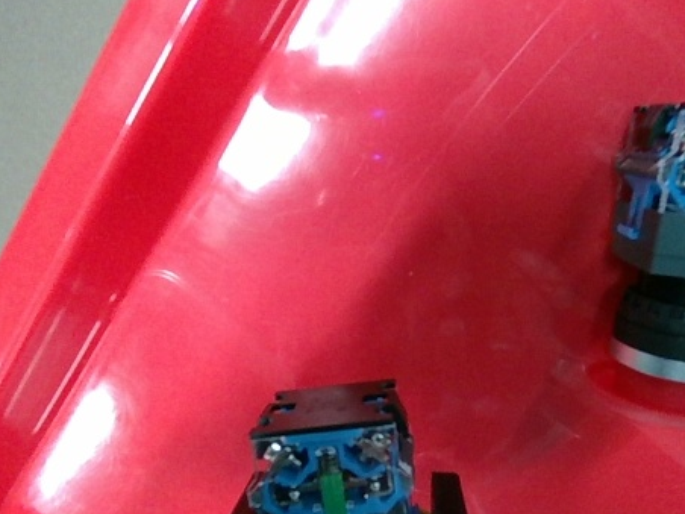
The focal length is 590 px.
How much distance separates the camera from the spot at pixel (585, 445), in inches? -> The distance between the lens and the spot at pixel (585, 445) is 6.9 inches.
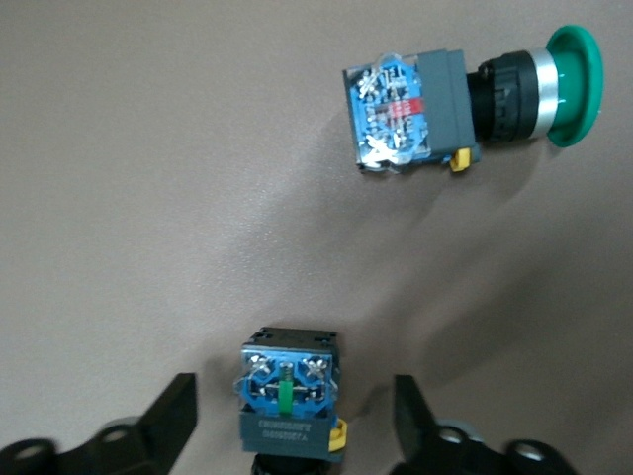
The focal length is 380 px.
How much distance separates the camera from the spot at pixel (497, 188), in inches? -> The distance between the lens and the spot at pixel (497, 188) is 6.0 inches.
